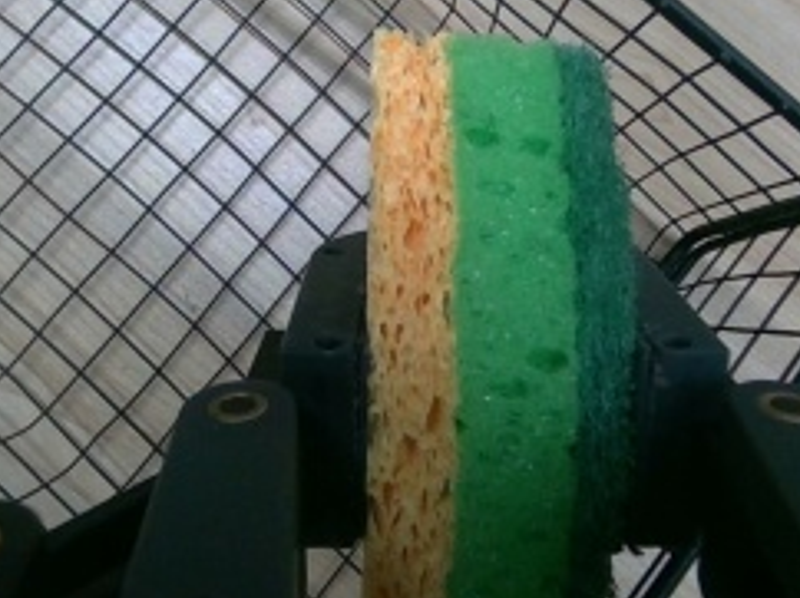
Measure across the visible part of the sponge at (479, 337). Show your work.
Physical span: about 2.7 cm
Edges: (371, 335), (632, 342)
Span in the image = sqrt((632 - 371)^2 + (342 - 335)^2) = 261 px
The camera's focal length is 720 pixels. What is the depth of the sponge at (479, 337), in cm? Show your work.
Distance = focal length * physical span / span in the image = 720 * 2.7 / 261 = 7.4 cm
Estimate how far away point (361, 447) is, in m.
0.08
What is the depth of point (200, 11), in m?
0.18
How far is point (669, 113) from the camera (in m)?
0.19
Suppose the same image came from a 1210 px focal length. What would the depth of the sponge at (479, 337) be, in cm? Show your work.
Distance = focal length * physical span / span in the image = 1210 * 2.7 / 261 = 12.5 cm
